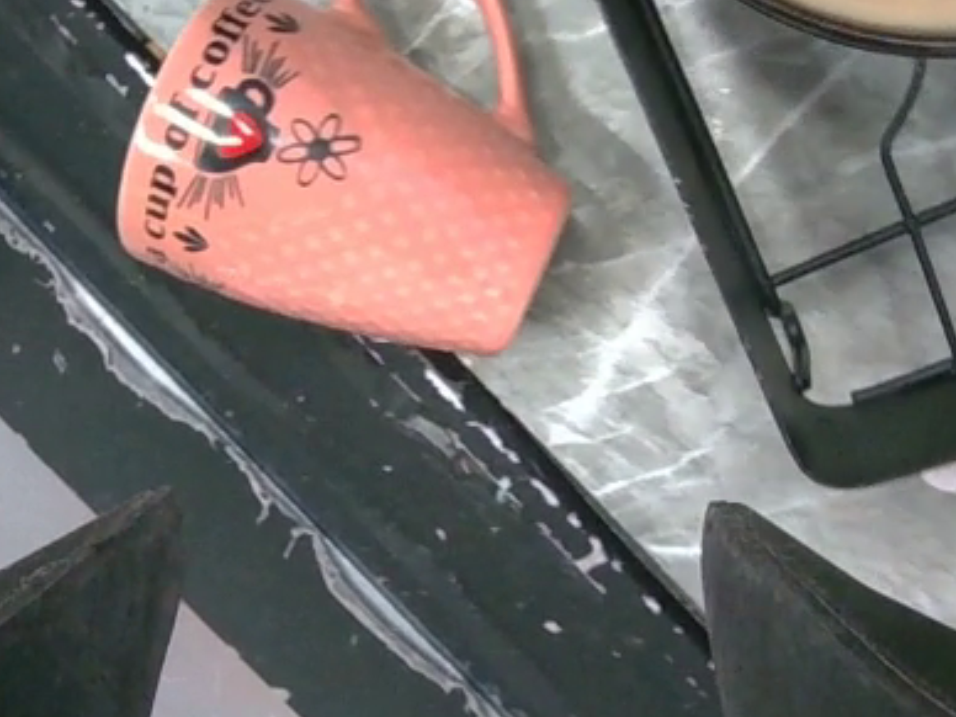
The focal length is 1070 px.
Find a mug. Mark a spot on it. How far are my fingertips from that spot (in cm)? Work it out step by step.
Where the fingertips would meet: at (436, 519), depth ≈ 14.9 cm
Mug: at (346, 198), depth ≈ 22.4 cm
Ahead = object depth - fingertip depth = 22.4 - 14.9 = 7.5 cm
Right of the fingertips ≈ -2.2 cm
Down from the fingertips ≈ -5.8 cm
Straight-line distance = √(ahead² + right² + down²) = √(7.5² + (-2.2)² + (-5.8)²) = 9.7 cm
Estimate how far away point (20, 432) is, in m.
0.33
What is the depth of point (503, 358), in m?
0.29
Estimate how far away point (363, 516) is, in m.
0.31
